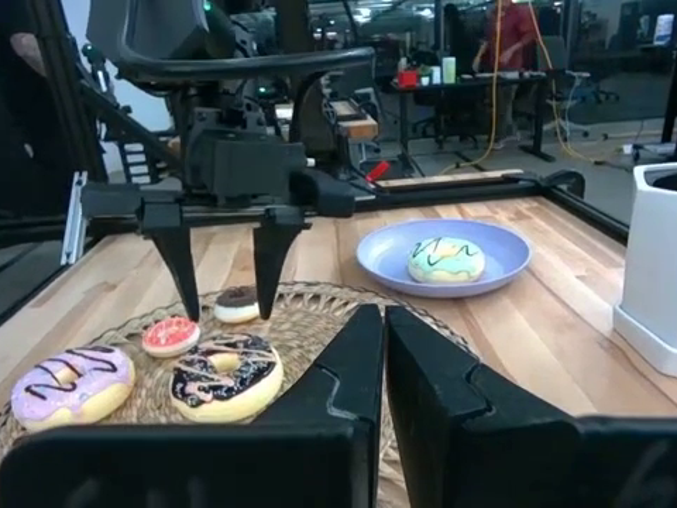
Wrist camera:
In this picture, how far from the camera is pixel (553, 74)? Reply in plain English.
About 380.5 cm from the camera.
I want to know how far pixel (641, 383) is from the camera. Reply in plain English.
It's roughly 33.4 cm from the lens.
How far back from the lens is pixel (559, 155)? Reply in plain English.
Pixel (559, 155) sits about 402.5 cm away.
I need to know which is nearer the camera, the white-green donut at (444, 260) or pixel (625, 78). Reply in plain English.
The white-green donut at (444, 260) is closest.
